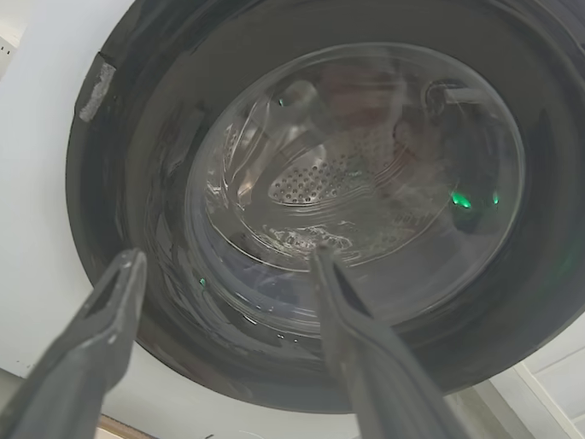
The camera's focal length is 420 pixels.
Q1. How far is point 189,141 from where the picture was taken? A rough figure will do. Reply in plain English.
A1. It's 0.35 m away.

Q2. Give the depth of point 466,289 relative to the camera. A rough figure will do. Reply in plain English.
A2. Its depth is about 0.45 m.

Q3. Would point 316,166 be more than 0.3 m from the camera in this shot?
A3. Yes

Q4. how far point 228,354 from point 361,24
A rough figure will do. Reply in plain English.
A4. I get 0.34 m.

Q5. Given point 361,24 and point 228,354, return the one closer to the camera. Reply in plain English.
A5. Going with point 361,24.

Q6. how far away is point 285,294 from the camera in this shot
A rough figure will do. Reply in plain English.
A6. Roughly 0.49 m from the viewpoint.

